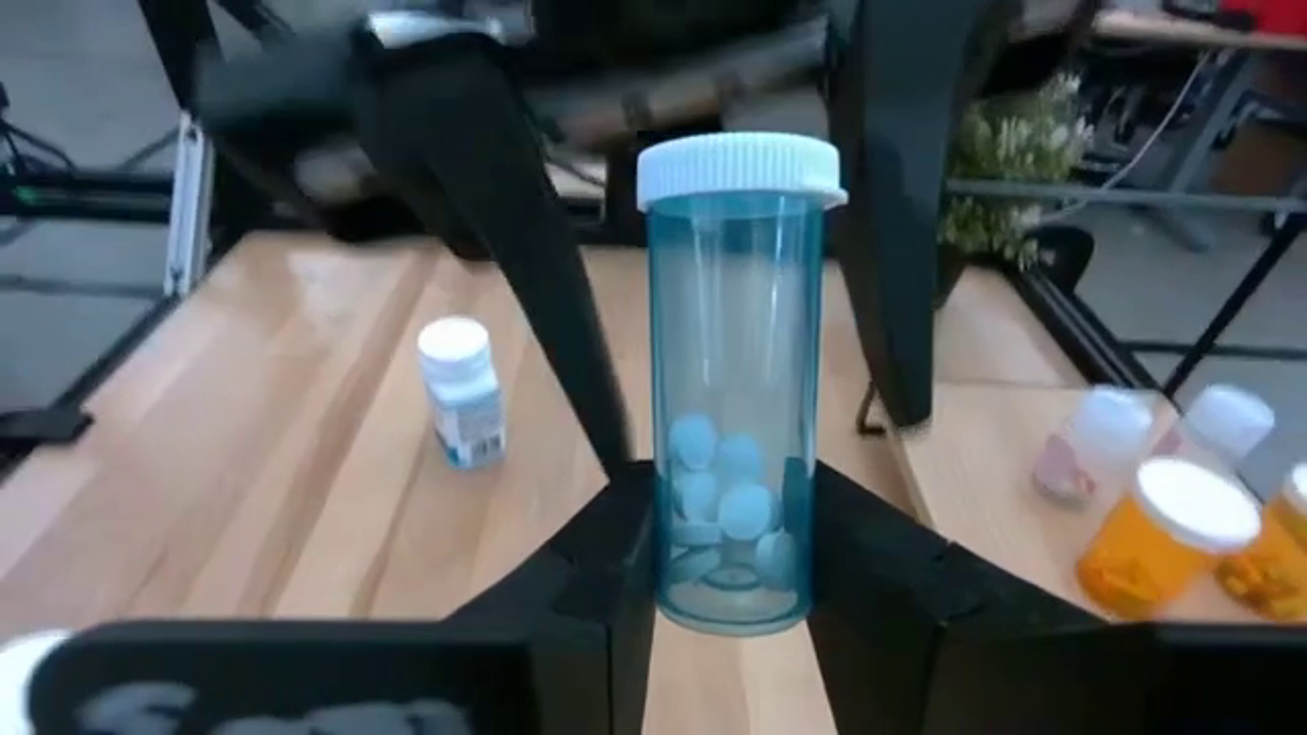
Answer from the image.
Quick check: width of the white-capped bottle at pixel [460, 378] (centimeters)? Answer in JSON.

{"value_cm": 3.8}

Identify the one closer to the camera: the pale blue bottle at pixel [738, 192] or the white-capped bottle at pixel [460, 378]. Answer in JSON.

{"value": "pale blue bottle"}

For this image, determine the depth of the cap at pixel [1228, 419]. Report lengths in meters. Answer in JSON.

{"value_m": 0.336}

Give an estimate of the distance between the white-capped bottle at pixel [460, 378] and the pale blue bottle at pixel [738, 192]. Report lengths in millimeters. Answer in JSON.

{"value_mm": 314}

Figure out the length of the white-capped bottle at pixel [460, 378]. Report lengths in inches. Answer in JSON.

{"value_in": 3.6}

